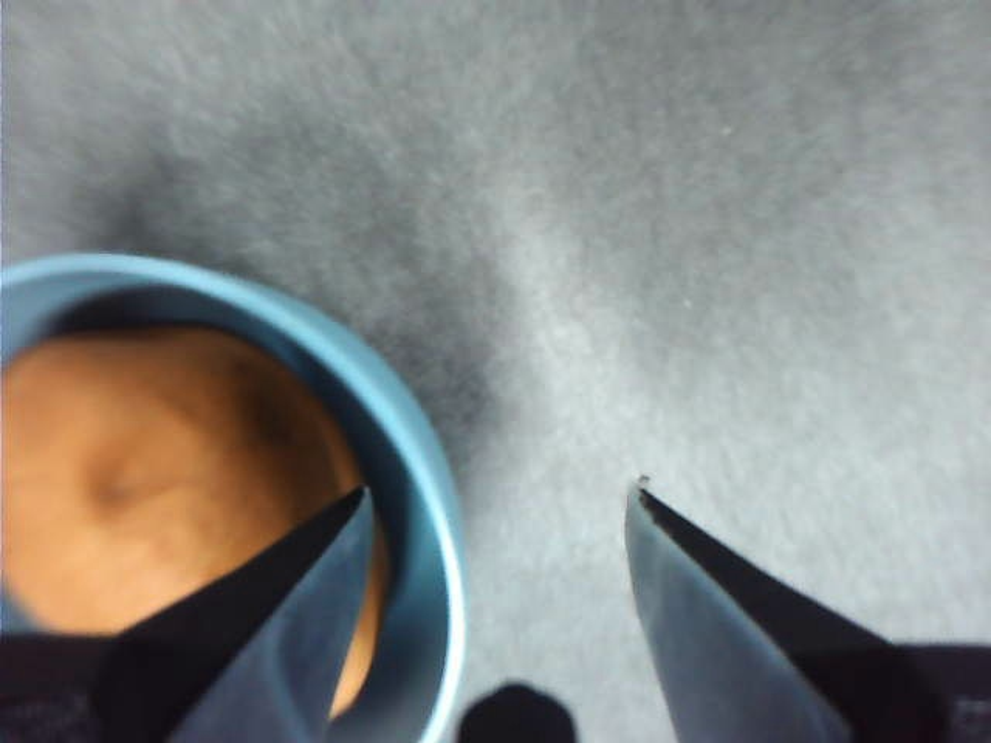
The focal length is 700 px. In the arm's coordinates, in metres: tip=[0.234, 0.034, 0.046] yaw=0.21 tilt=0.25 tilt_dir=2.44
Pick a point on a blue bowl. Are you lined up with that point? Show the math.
Blue bowl: pixel (56, 294)
Spot straight below the gripper: (532, 443)
Offset right in the picture ~ -0.084 m
Offset up in the picture ~ 0.038 m
Picture right, in the arm's axes = (cos(yaw), sin(yaw)) = (cos(0.21), sin(0.21)) = (0.978, 0.208)
Picture up, in the arm's axes = (-sin(yaw), cos(yaw)) = (-0.208, 0.978)
Move = offset right * picture right + offset up * picture up = -0.084 * (0.978, 0.208) + 0.038 * (-0.208, 0.978) = (-0.090, 0.020) m
Target = tip + move = (0.234, 0.034) + (-0.090, 0.020) = (0.144, 0.054) m
Length of the move = sqrt((-0.090)**2 + 0.020**2) = 0.092 m
Lined up (within 0.02 m)? 0.092 >= 0.02, so no
